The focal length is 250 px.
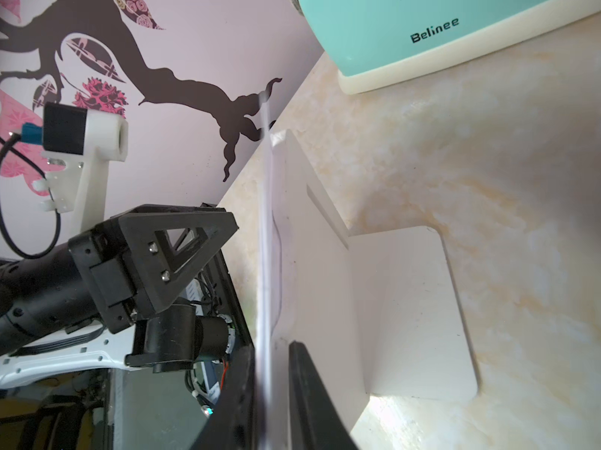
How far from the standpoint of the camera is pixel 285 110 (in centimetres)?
50.0

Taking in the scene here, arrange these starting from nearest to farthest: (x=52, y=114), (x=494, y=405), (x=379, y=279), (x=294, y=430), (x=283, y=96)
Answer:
(x=294, y=430) → (x=52, y=114) → (x=494, y=405) → (x=379, y=279) → (x=283, y=96)

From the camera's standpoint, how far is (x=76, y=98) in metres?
0.376

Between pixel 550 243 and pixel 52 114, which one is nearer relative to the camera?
pixel 52 114

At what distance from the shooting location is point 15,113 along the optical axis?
1.139 feet

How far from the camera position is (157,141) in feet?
1.571

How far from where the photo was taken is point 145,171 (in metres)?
0.501

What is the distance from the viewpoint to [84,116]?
0.501ft

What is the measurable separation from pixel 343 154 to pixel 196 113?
31.2 centimetres

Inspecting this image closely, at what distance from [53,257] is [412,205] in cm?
33.7

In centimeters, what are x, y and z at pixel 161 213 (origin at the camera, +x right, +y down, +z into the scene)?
(-9.9, -0.8, 16.9)

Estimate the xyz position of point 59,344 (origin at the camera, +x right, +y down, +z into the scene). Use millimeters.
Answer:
(-312, 144, 296)

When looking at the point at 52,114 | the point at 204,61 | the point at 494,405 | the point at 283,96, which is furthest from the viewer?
the point at 283,96

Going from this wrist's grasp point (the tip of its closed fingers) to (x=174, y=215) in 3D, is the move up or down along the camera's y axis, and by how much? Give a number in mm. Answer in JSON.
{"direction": "up", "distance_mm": 54}

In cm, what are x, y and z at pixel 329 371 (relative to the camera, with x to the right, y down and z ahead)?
(1.8, 9.1, 17.6)

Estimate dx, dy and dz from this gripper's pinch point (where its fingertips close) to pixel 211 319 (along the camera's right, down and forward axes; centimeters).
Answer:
(-13.3, 9.3, 29.6)

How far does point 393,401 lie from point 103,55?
589 mm

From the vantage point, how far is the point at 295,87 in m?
0.550

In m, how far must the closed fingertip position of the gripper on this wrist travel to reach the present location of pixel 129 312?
0.122

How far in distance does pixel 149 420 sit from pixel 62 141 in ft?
1.934

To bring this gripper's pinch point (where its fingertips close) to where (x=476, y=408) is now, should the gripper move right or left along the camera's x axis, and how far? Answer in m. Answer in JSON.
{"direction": "right", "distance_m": 0.154}

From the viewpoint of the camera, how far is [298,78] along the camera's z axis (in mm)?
540

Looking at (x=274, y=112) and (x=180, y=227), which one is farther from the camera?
(x=274, y=112)

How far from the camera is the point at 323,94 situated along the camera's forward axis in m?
0.444

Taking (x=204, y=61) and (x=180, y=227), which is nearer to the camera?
(x=180, y=227)

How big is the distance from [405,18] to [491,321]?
28.6 centimetres

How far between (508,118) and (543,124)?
0.087ft
